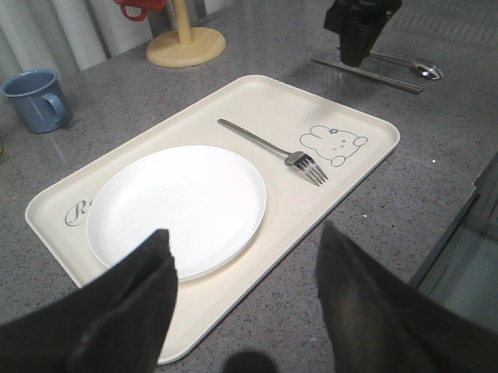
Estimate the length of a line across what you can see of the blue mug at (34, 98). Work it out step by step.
Real span ≈ 9.3 cm
Edge pixels: (24, 72), (47, 131)
Span in pixels = √((47 − 24)² + (131 − 72)²) = 63 px
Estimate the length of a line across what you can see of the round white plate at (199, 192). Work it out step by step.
Real span ≈ 18.1 cm
Edge pixels: (97, 194), (258, 226)
Span in pixels = √((258 − 97)² + (226 − 194)²) = 164 px
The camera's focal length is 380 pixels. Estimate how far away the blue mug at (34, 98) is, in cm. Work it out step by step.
Depth = focal length × real span / span in pixels = 380 × 9.3 / 63 = 56.1 cm
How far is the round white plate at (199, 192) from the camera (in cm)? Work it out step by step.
Depth = focal length × real span / span in pixels = 380 × 18.1 / 164 = 41.9 cm
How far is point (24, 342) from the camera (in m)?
0.062
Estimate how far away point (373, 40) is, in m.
0.464
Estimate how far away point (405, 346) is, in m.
0.069
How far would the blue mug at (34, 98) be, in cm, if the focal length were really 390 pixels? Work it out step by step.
Depth = focal length × real span / span in pixels = 390 × 9.3 / 63 = 57.6 cm
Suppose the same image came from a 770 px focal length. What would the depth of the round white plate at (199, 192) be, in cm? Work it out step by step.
Depth = focal length × real span / span in pixels = 770 × 18.1 / 164 = 85.0 cm
